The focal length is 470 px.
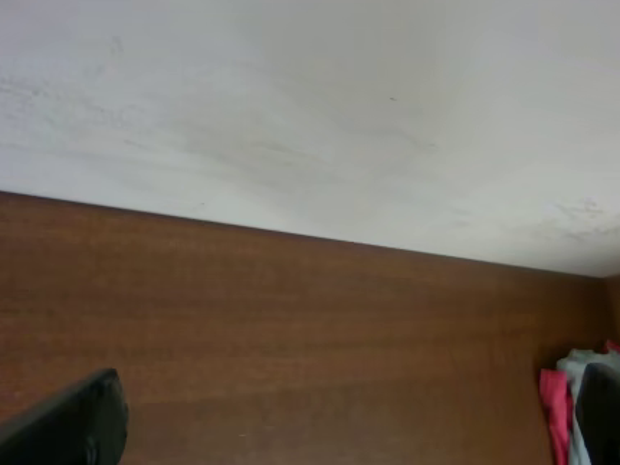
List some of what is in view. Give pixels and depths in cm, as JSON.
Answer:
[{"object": "white wall", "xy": [324, 95], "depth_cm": 25.8}]

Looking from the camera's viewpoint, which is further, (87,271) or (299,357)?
(299,357)

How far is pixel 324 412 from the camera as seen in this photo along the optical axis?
1.450 ft

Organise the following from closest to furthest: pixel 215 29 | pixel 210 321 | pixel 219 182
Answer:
pixel 215 29 → pixel 219 182 → pixel 210 321

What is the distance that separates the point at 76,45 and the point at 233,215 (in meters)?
0.22

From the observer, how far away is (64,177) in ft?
1.09

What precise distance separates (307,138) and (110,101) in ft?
0.37

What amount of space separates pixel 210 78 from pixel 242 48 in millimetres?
29

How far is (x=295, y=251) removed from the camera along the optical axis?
47.9 cm

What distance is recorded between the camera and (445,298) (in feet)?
1.96

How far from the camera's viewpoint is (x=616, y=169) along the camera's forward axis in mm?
379

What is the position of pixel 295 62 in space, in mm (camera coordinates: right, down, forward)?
(-7, -83, 229)

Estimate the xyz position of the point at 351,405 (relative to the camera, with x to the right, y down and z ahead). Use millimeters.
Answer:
(42, 171, 462)

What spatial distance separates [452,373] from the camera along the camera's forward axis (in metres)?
0.56

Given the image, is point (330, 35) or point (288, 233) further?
point (288, 233)

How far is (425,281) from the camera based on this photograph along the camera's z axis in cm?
58.4

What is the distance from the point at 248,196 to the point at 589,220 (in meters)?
0.40

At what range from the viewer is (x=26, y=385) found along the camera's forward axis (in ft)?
1.05
